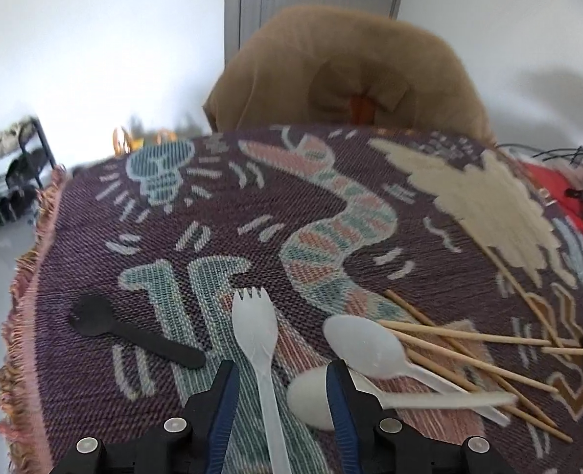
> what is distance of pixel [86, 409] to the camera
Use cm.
12.8 centimetres
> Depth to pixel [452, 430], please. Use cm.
14.2 centimetres
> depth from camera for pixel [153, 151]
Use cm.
31.1 centimetres
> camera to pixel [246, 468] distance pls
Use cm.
12.2 centimetres
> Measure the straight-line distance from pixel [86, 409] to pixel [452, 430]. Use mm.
231 millimetres
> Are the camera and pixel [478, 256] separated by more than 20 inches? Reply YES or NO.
NO
